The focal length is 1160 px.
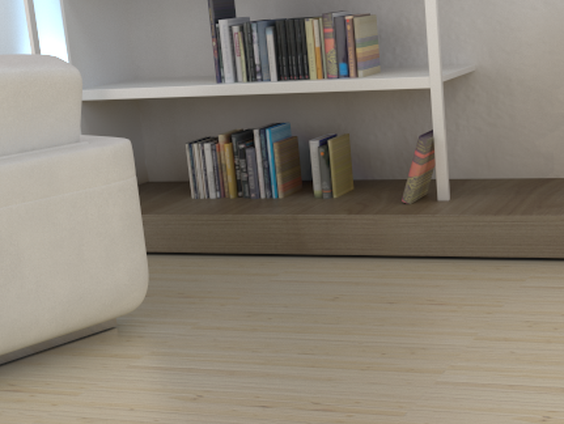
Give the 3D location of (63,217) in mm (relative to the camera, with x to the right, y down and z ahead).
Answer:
(-612, 19, 3384)

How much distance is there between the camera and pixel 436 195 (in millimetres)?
4460

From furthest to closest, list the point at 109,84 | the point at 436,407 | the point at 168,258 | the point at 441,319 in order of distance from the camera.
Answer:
the point at 109,84 → the point at 168,258 → the point at 441,319 → the point at 436,407

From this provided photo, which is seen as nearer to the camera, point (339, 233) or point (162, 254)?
point (339, 233)

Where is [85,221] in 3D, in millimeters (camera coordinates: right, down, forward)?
(-560, 31, 3437)

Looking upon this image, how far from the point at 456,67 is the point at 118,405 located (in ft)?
7.26

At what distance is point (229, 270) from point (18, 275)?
1117mm

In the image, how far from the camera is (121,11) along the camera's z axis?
5.24m

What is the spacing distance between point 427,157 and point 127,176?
4.17ft

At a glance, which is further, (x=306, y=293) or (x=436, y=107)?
(x=436, y=107)

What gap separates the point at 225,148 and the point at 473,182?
101 cm

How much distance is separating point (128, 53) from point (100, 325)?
77.2 inches

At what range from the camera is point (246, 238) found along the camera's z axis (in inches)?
175

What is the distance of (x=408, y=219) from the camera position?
4147 mm

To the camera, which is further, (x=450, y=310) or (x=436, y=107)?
(x=436, y=107)

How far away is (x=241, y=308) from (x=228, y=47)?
1316 millimetres

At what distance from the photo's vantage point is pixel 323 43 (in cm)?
449

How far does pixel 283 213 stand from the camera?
4.38 m

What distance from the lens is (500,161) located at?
4685 mm

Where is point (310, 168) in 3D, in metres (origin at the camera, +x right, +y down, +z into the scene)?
(0.13, -0.19, 5.06)

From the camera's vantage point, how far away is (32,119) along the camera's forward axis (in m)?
3.42

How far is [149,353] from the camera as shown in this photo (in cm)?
337

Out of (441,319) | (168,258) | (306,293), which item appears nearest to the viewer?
(441,319)
